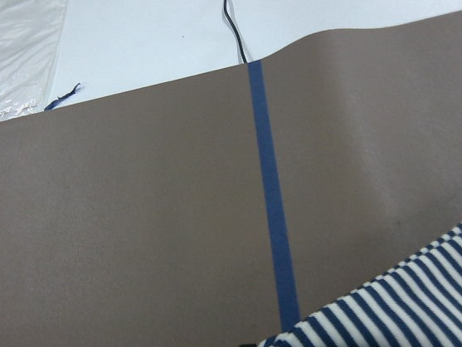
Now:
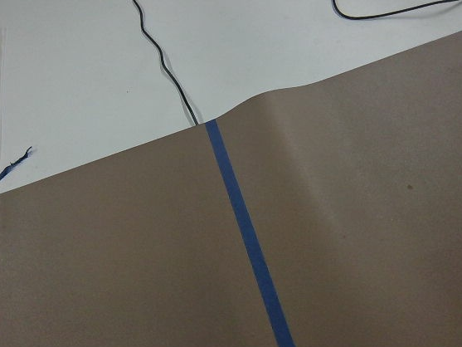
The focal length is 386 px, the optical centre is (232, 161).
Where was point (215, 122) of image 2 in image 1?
[259, 62]
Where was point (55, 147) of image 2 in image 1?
[102, 86]
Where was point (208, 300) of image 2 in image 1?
[209, 263]
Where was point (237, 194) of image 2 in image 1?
[268, 147]
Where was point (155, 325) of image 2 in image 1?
[144, 279]
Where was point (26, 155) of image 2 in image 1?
[73, 91]
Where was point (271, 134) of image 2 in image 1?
[324, 81]
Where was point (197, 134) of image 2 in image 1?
[238, 72]
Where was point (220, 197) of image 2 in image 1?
[247, 148]
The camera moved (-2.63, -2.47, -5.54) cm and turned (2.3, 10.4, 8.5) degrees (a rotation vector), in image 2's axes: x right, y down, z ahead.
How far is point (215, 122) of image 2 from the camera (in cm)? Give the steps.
Match in image 1: (259, 62)
Lens distortion: small
Corrected for the turn = (259, 62) rotated by (-2.3, -10.4, -8.5) degrees = (175, 80)
Parallax in y = 80 − 122 = -42 px
Pixels from centre = 80 − 161 = -81 px
Depth = (focal length × move down − pixels from centre × move ahead) ÷ parallax = (386 × (-2.47) − (-81) × (-5.54)) ÷ (-42) = (-953.42 − 448.74) ÷ (-42) = -1402.16 ÷ (-42) = 33.4 cm
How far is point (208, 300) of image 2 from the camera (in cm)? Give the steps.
Match in image 1: (209, 263)
Lens distortion: small
Corrected for the turn = (209, 263) rotated by (-2.3, -10.4, -8.5) degrees = (154, 290)
Parallax in x = 154 − 208 = -54 px
Pixels from centre = 154 − 232 = -78 px
Depth = (focal length × move right − pixels from centre × move ahead) ÷ parallax = (386 × (-2.63) − (-78) × (-5.54)) ÷ (-54) = (-1015.18 − 432.12) ÷ (-54) = -1447.3 ÷ (-54) = 26.8 cm
